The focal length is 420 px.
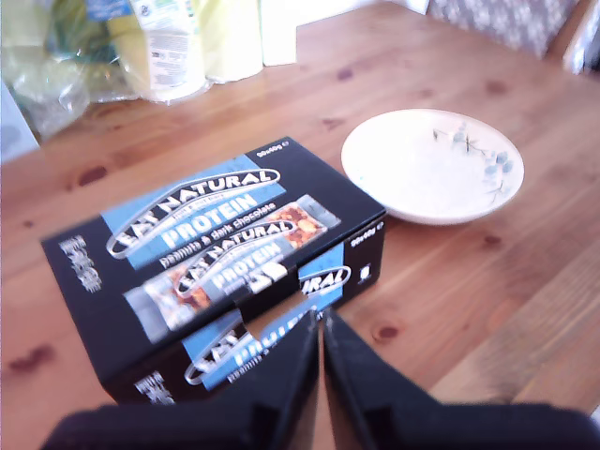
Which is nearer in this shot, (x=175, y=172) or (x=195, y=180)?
(x=195, y=180)

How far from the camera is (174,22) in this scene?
549 mm

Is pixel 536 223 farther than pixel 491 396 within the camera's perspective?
Yes

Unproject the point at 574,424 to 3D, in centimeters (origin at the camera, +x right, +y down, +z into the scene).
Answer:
(3.4, 2.4, 5.3)

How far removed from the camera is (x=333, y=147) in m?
0.551

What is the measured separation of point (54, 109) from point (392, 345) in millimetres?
526

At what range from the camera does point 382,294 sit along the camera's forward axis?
39.0cm

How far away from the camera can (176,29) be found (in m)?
0.558

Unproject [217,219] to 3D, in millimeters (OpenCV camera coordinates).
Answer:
(-69, -8, 331)

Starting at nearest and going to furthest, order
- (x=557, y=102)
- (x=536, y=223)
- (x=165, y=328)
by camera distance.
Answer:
(x=165, y=328), (x=536, y=223), (x=557, y=102)

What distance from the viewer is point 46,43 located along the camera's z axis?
540 millimetres

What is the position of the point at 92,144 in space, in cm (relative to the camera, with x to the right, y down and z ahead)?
(-28.4, -11.3, 56.6)

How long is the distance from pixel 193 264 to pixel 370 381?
0.233 meters

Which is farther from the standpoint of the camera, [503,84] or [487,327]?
[503,84]

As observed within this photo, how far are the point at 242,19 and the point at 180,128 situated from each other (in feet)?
0.633

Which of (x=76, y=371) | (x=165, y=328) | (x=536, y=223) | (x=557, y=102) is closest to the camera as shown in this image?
(x=165, y=328)

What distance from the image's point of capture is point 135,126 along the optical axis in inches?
23.49

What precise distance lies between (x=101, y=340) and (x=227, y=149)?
342 millimetres

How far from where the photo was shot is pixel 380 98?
635 mm

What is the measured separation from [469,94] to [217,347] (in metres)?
0.543

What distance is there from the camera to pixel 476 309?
0.377 meters

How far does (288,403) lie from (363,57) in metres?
0.736

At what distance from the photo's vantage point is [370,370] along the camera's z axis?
0.299ft
